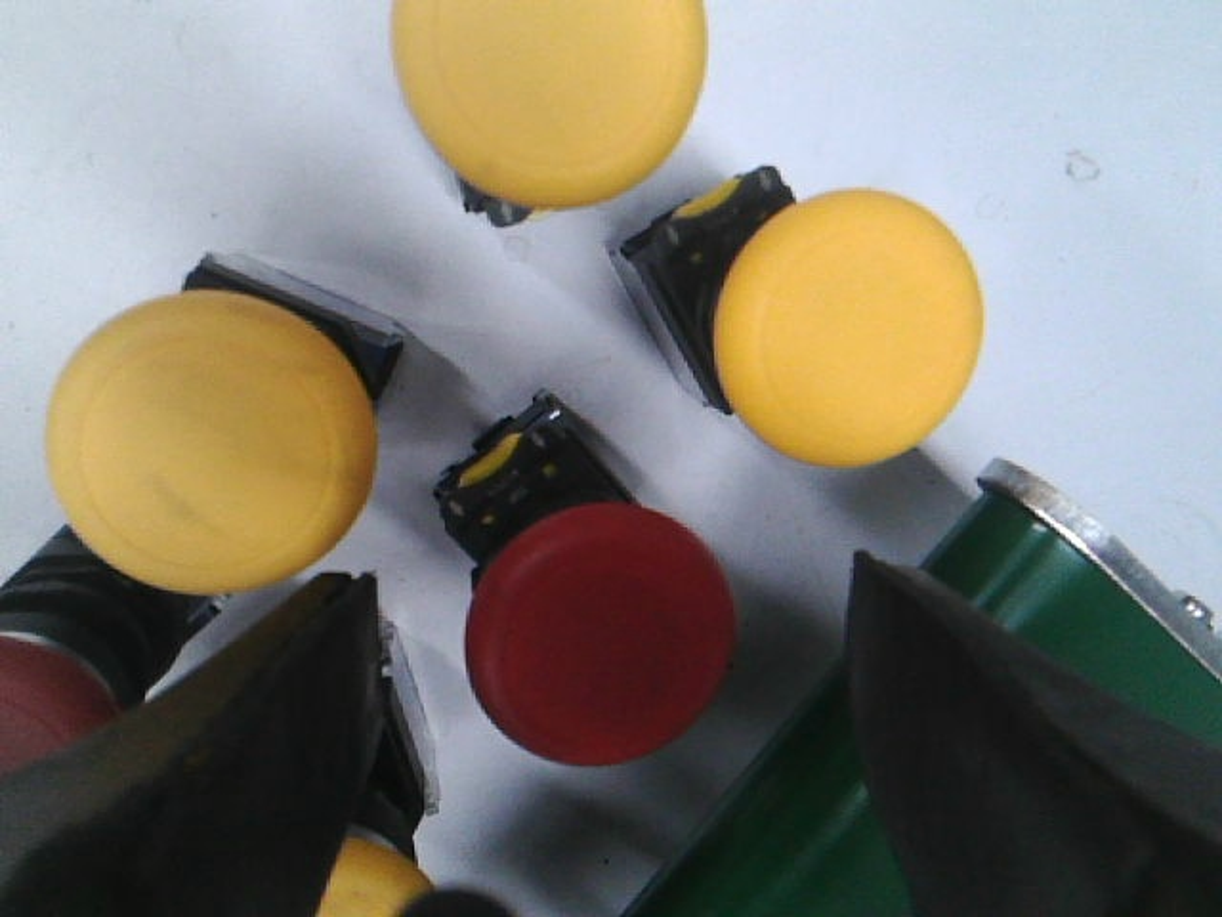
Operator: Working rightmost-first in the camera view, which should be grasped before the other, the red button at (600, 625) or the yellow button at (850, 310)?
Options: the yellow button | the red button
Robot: the yellow button
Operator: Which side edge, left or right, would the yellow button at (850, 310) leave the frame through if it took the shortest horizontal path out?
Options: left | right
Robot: right
